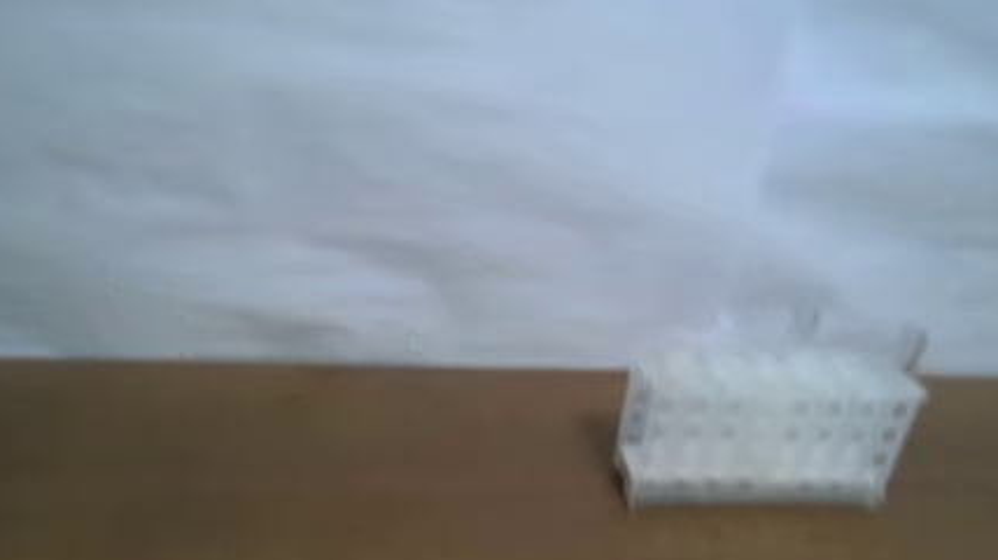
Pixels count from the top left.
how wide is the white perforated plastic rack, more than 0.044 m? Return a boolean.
true
